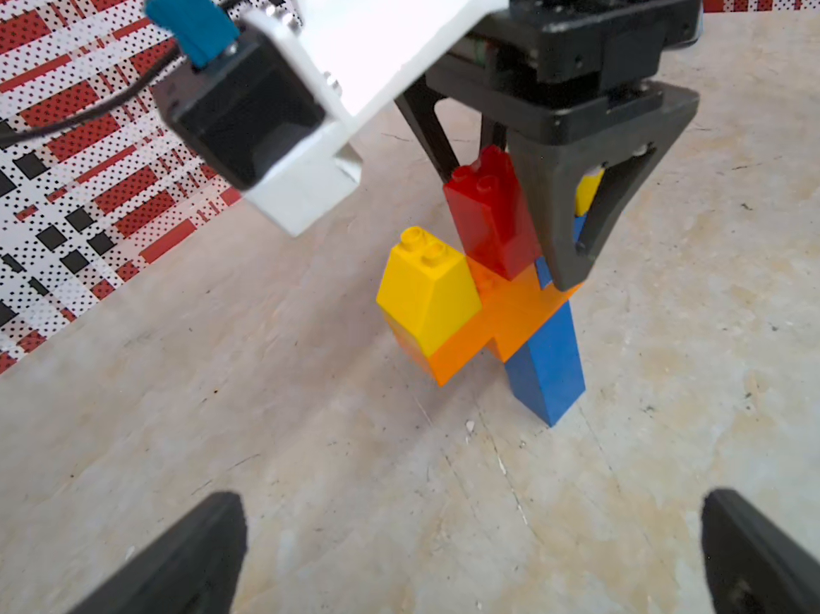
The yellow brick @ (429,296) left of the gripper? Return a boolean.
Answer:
True
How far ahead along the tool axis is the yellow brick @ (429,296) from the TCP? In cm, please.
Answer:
8.8 cm
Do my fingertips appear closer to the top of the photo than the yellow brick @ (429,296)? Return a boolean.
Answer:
False
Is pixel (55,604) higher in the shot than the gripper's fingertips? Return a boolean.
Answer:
False
